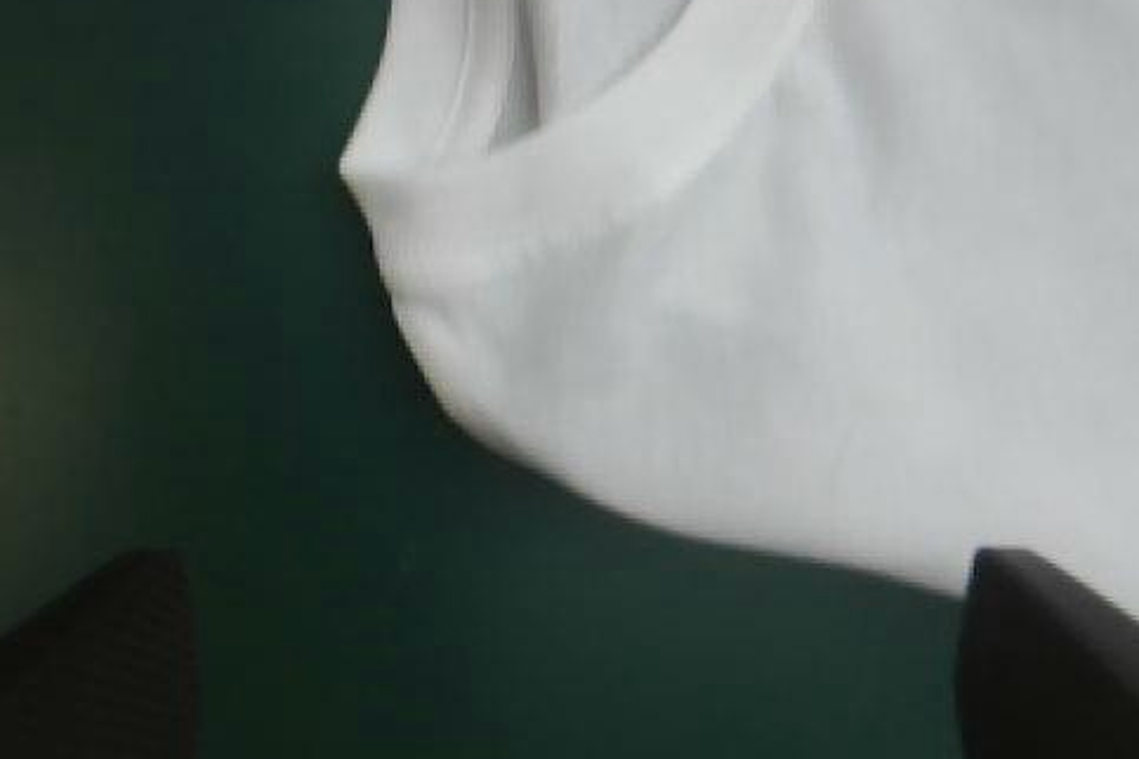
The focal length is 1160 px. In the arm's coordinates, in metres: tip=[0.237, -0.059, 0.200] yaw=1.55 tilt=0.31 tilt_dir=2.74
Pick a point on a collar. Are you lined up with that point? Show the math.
Collar: pixel (703, 53)
Spot straight below the gripper: (513, 434)
Gap right in the image ~ 0.041 m
Gap up in the image ~ 0.077 m
Image right, in the arm's axes = (cos(yaw), sin(yaw)) = (cos(1.55), sin(1.55)) = (0.021, 1.000)
Image up, in the arm's axes = (-sin(yaw), cos(yaw)) = (-1.000, 0.021)
Move = gap right * image right + gap up * image up = 0.041 * (0.021, 1.000) + 0.077 * (-1.000, 0.021) = (-0.076, 0.043) m
New position = tip + move = (0.237, -0.059) + (-0.076, 0.043) = (0.161, -0.016) m
Length of the move = sqrt((-0.076)**2 + 0.043**2) = 0.087 m
Lined up (within 0.02 m)? 0.087 >= 0.02, so no
